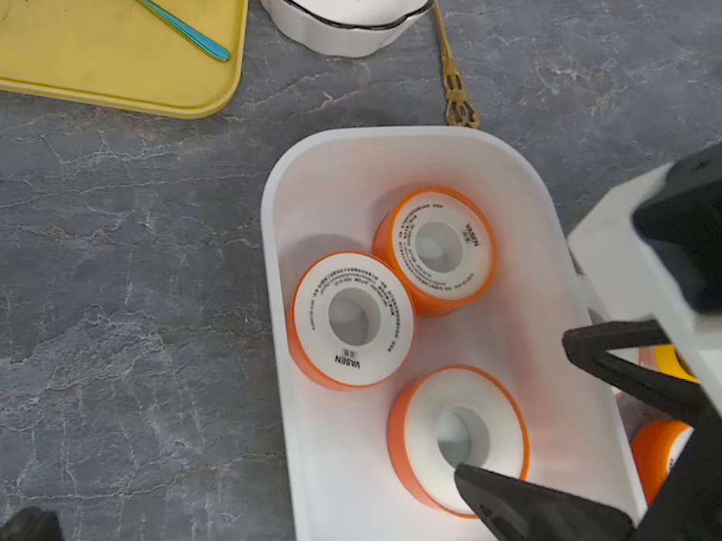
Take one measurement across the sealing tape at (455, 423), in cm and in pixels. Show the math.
Physical size ≈ 7.4 cm
Edge pixels: (402, 483), (510, 394)
Size in pixels = √((510 − 402)² + (483 − 394)²) = 140 px
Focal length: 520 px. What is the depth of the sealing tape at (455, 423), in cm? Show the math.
Depth = focal length × physical size ÷ size in pixels = 520 × 7.4 ÷ 140 = 27.5 cm
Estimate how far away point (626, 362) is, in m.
0.234
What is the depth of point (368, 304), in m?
0.293
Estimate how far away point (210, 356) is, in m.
0.293
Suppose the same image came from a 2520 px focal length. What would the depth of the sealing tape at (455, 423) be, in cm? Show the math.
Depth = focal length × physical size ÷ size in pixels = 2520 × 7.4 ÷ 140 = 133.2 cm
